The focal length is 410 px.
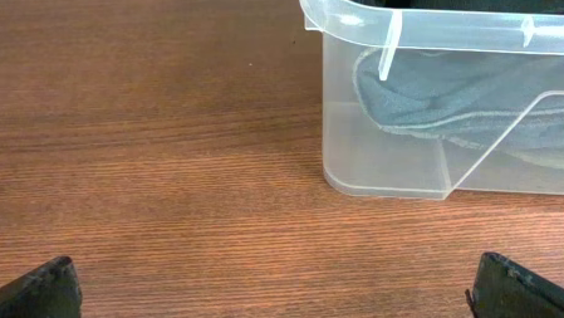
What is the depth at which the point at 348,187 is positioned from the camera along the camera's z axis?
240 mm

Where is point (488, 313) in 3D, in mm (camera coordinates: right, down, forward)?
(45, 34, 92)

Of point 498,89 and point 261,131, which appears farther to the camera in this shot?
point 261,131

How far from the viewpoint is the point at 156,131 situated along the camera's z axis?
28.0cm

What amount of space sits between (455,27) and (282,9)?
25.0 centimetres

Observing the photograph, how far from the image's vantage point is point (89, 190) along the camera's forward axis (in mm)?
254

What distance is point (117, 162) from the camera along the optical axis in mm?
266

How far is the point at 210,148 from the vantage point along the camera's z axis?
270 mm

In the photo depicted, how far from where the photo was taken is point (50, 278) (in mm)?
85

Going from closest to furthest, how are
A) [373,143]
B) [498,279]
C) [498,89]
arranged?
[498,279]
[498,89]
[373,143]

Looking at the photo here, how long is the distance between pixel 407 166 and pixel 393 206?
0.036m

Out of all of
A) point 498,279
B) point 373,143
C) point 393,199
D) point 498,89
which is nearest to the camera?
point 498,279

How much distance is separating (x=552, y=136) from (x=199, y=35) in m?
0.264

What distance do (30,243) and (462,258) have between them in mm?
242

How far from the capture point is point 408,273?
22.0 cm

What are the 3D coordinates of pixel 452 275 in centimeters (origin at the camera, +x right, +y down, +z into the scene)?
(9.0, 6.1, 21.9)

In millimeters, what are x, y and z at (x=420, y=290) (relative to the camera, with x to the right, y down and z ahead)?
(71, 68, 214)

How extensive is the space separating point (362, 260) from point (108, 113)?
0.201m

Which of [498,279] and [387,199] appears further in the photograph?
[387,199]

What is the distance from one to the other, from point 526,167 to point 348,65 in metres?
0.130

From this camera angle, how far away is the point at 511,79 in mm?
156

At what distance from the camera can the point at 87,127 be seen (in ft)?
0.930

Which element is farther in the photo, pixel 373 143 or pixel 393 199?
pixel 393 199
